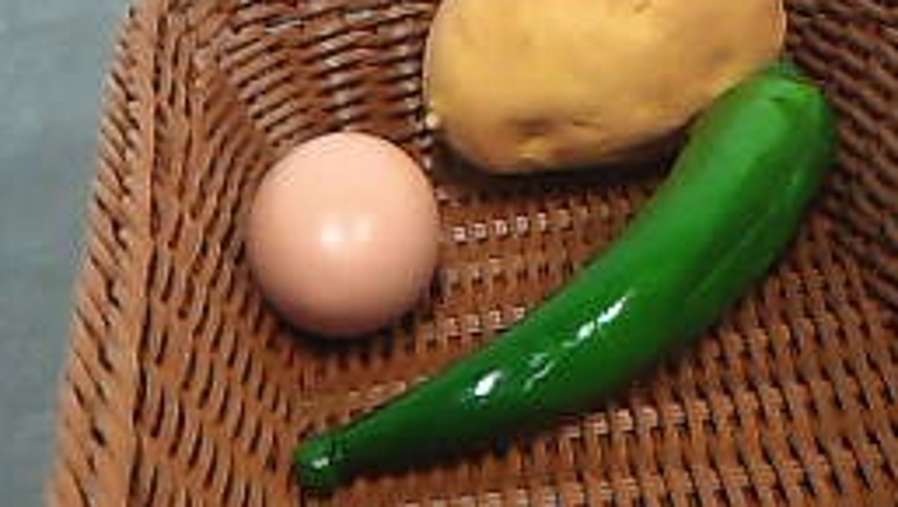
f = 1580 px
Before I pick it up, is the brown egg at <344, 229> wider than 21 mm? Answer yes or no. Yes
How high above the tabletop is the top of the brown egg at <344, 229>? 51 mm
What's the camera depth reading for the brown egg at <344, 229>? 341 mm
